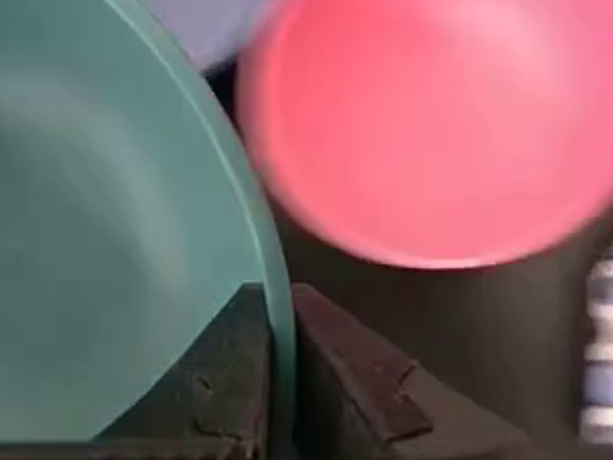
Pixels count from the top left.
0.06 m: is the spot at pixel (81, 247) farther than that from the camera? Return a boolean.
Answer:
True
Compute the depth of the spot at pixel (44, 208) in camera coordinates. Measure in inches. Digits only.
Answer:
5.0
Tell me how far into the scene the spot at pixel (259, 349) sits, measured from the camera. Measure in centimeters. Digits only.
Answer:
8.0
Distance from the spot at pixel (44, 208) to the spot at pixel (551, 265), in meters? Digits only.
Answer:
0.293
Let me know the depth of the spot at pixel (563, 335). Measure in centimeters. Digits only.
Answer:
35.5
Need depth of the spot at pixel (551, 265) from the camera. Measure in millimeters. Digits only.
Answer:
355
